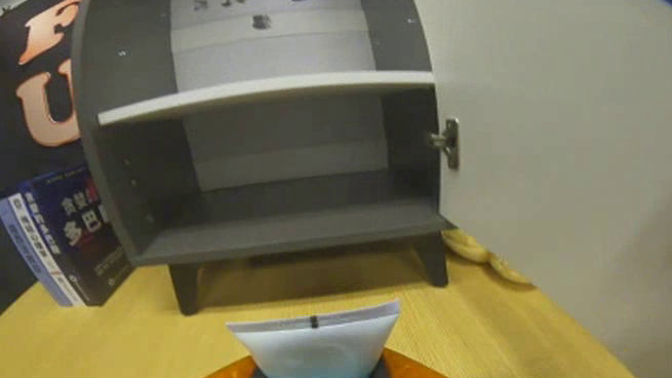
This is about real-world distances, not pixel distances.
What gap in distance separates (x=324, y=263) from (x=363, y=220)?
100 mm

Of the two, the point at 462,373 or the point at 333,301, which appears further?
the point at 333,301

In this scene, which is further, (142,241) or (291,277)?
(291,277)

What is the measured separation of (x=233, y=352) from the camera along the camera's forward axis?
260 mm

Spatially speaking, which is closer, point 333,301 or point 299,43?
point 333,301

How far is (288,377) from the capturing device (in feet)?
0.352

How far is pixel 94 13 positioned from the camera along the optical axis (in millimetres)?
217

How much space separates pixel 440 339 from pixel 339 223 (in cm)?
15.0

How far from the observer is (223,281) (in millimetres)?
367

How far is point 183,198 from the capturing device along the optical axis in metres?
0.380

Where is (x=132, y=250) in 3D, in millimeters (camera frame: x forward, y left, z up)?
(264, 196, -56)

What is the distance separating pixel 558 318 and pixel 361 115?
0.359m

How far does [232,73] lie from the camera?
40.8cm

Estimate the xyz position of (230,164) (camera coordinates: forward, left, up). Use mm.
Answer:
(430, 145, 35)

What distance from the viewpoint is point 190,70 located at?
0.396 m

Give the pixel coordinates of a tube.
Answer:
[317,362]

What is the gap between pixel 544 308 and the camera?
26.8 cm

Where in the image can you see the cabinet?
[261, 105]

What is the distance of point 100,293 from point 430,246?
0.425 metres
